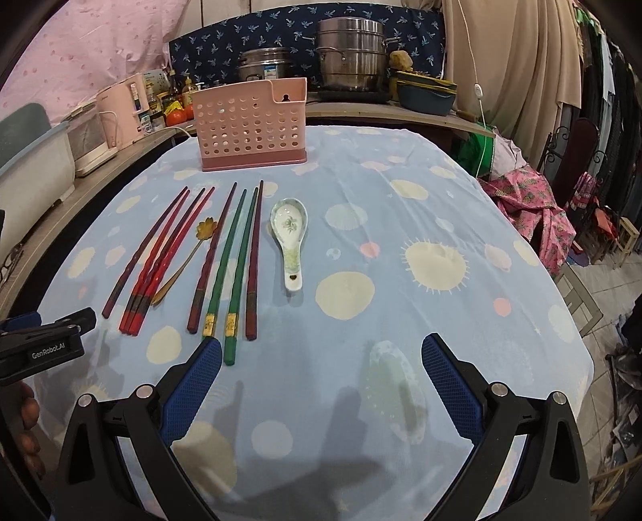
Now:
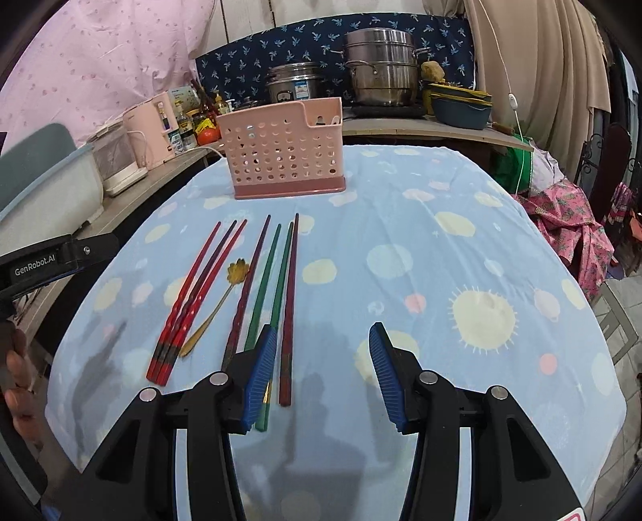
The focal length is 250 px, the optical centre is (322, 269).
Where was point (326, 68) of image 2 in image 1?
[296, 54]
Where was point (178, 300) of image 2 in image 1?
[150, 257]
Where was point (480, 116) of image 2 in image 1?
[443, 103]
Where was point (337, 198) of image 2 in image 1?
[299, 168]
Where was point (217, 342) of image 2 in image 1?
[187, 288]
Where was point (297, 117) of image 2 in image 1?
[264, 94]
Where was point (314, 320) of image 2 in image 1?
[277, 264]
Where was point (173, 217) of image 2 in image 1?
[144, 189]
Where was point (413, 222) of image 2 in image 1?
[369, 187]
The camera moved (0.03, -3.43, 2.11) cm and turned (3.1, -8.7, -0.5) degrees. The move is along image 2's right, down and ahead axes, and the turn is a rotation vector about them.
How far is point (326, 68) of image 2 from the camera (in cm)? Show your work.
In image 1: (296, 54)
Lens distortion: too large to triangulate
Estimated depth ≈ 92.7 cm
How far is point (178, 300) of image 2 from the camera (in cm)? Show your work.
In image 1: (150, 257)
Lens distortion: too large to triangulate
Estimated depth ≈ 22.9 cm
